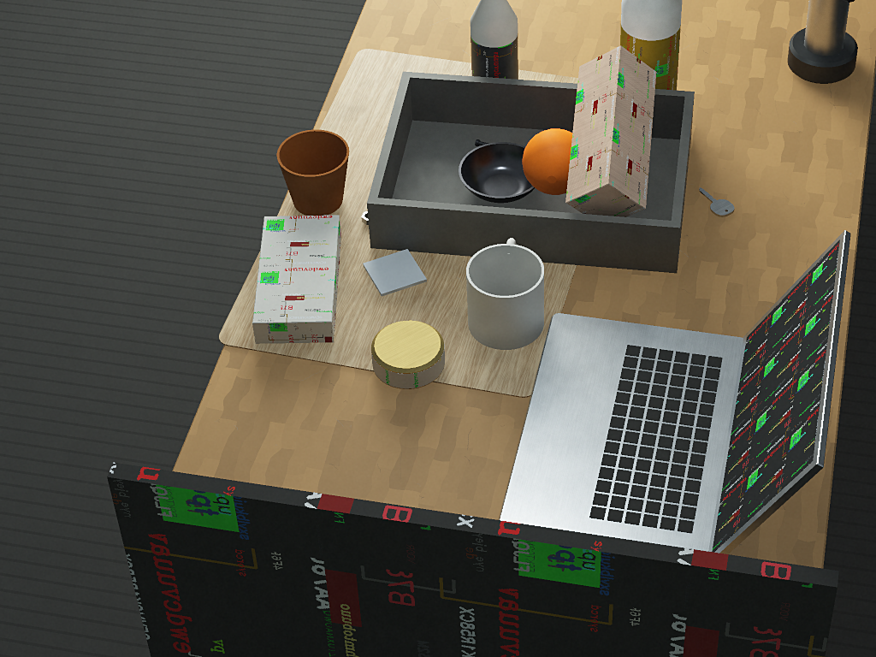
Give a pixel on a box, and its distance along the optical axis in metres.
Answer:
(298, 280), 2.341 metres

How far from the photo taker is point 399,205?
2370 millimetres

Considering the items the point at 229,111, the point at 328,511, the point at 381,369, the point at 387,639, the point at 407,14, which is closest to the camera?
the point at 328,511

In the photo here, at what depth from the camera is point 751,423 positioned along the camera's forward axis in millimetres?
2120

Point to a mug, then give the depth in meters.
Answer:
(506, 312), 2.252 meters

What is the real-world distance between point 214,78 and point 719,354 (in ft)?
5.427

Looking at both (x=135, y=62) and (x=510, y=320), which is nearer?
(x=510, y=320)

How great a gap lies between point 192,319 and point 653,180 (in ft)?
3.275

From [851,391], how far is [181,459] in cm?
125.8

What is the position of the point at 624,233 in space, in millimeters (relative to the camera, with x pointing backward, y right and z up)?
(-2343, 223, 115)

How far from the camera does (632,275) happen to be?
2379 mm

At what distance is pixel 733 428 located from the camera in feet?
7.106

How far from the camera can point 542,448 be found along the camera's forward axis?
7.123ft

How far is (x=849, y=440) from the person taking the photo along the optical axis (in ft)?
9.738

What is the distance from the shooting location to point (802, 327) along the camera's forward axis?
2.113 meters

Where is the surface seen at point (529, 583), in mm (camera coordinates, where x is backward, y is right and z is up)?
(-1979, 93, -259)

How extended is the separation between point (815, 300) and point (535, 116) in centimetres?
58.2

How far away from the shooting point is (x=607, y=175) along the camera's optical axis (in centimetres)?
230.8
